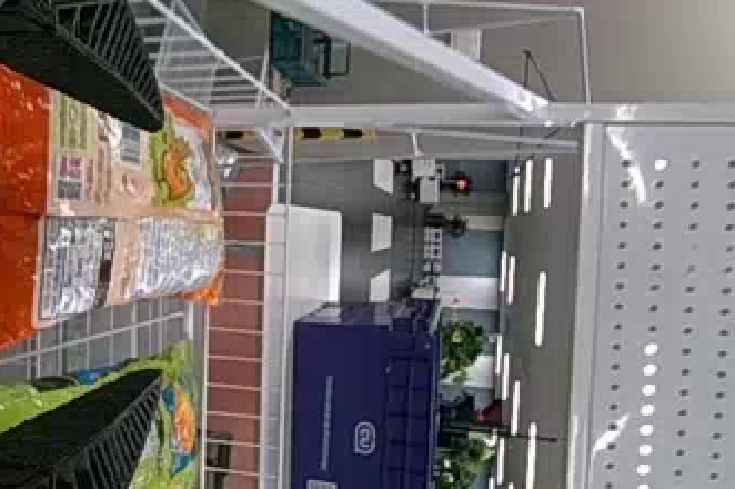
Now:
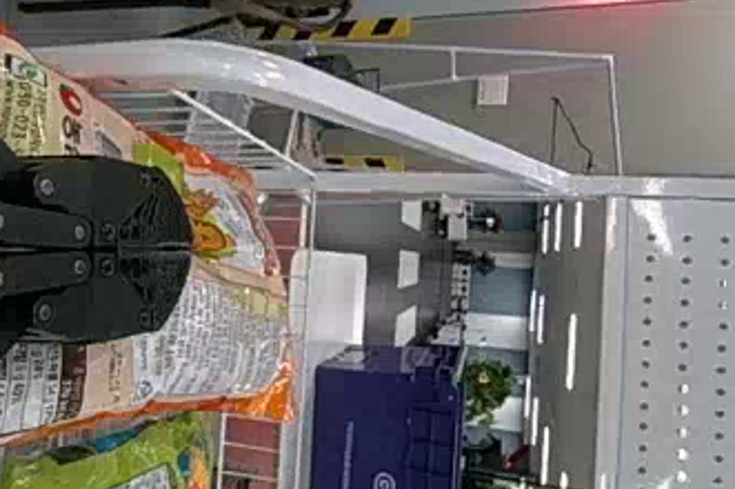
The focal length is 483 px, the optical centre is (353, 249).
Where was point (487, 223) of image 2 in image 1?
[458, 185]
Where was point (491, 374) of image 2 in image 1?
[464, 334]
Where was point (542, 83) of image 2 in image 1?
[515, 37]
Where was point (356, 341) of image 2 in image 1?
[332, 298]
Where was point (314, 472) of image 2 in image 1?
[295, 424]
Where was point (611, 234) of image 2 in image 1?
[587, 162]
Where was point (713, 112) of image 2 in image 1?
[680, 66]
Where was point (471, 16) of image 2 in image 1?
out of view
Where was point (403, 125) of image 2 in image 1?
[384, 33]
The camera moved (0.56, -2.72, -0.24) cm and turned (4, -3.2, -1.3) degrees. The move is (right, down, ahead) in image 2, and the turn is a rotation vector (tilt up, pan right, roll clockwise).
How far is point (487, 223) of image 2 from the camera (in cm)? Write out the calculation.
Same point in image 1: (458, 185)
Lens distortion: small
Without the rotation = (458, 185) rotated by (-4, 3.2, 1.3) degrees = (487, 221)
Disparity in y = 221 - 223 = -2 px, too small to triangulate
Depth by eye ≈ 881.3 cm
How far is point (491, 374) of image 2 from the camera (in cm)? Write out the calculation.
Same point in image 1: (464, 334)
Lens distortion: small
Without the rotation = (464, 334) rotated by (-4, 3.2, 1.3) degrees = (492, 374)
Disparity in x = 492 - 491 = 1 px, too small to triangulate
Depth by eye ≈ 817.9 cm
